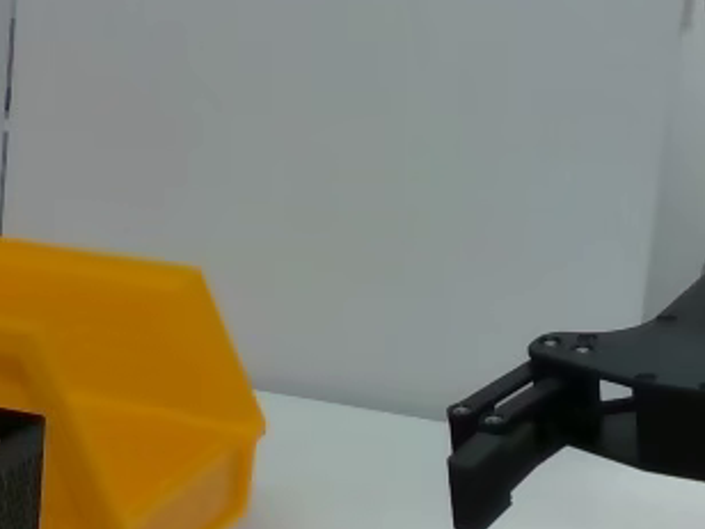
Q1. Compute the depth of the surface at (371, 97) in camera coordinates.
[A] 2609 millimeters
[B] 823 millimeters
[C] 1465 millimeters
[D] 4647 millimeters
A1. [B] 823 millimeters

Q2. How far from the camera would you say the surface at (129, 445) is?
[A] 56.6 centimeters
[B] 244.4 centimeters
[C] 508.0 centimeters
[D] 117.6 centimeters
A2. [A] 56.6 centimeters

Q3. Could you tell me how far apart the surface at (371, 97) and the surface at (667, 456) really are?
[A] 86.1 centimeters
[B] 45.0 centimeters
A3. [B] 45.0 centimeters

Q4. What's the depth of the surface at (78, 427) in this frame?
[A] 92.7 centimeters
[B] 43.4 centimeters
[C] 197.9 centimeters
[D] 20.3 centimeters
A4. [B] 43.4 centimeters

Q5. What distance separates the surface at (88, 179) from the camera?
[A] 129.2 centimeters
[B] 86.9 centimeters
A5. [B] 86.9 centimeters

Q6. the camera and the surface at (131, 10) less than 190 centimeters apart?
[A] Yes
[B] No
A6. [A] Yes

